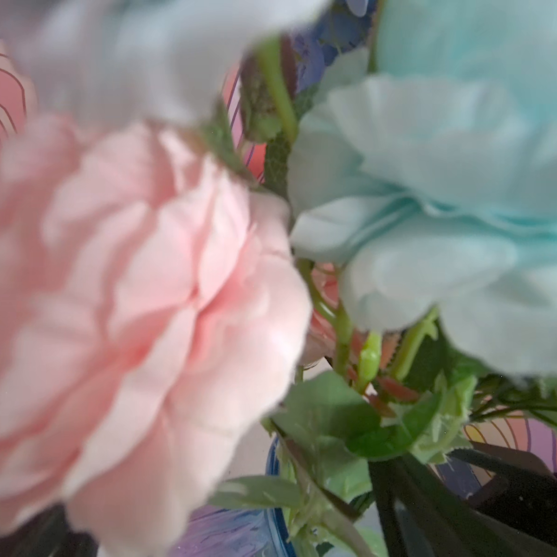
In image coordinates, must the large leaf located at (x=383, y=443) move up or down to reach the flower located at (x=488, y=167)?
up
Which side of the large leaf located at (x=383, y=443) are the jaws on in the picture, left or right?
left
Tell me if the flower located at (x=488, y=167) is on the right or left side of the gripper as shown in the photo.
right
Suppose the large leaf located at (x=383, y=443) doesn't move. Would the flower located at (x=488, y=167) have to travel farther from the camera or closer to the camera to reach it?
farther
